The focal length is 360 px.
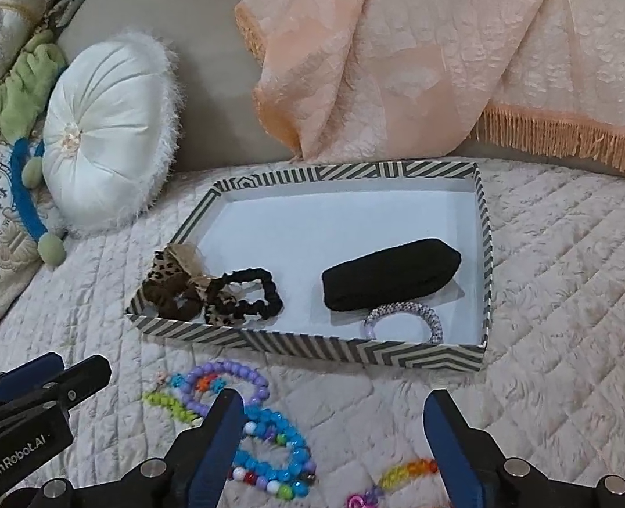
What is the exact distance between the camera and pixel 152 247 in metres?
0.48

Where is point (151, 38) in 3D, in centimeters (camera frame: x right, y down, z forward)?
(-28.7, -39.7, 51.3)

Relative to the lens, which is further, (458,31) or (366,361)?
(458,31)

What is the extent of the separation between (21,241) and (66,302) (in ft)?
0.91

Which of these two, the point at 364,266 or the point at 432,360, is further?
the point at 364,266

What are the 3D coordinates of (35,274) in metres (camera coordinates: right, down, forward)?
(-0.588, 0.019, 0.595)

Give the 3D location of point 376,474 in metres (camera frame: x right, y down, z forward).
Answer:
(0.039, 0.135, 0.189)

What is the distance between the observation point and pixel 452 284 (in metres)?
0.28

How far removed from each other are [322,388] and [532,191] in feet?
1.02

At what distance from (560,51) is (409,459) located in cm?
42.5

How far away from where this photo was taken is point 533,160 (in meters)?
0.38

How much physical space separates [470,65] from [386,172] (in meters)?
0.16

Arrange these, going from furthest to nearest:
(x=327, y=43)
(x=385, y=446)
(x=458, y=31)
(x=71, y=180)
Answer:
(x=71, y=180), (x=327, y=43), (x=458, y=31), (x=385, y=446)

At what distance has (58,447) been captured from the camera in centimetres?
9.8

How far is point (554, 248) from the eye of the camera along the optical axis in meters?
0.28

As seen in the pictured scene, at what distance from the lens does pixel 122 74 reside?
47.6cm

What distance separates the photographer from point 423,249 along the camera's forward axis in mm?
273

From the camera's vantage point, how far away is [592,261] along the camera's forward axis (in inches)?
10.05

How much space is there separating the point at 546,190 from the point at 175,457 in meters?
0.42

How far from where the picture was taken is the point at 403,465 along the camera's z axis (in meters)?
0.19

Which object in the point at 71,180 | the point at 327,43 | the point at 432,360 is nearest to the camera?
the point at 432,360

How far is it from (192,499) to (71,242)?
0.74 meters
